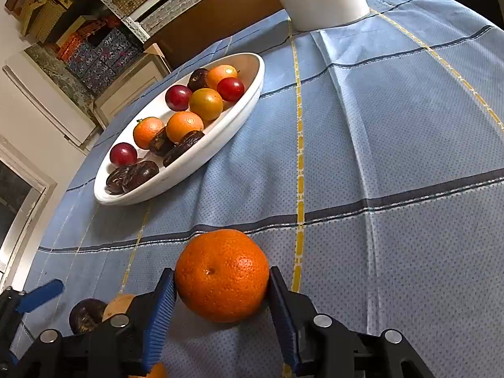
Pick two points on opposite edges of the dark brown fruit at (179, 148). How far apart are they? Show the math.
Real size ≈ 4.3 cm
Endpoints: (163, 163), (200, 130)
Apparent size = √((200 - 163)² + (163 - 130)²) = 50 px
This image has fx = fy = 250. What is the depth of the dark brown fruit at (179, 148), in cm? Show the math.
Depth = focal length × real size / apparent size = 250 × 4.3 / 50 = 21.5 cm
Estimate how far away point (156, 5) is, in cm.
89.4
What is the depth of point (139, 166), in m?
0.239
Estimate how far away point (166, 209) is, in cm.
22.6
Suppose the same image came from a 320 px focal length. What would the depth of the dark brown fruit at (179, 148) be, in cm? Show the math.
Depth = focal length × real size / apparent size = 320 × 4.3 / 50 = 27.5 cm
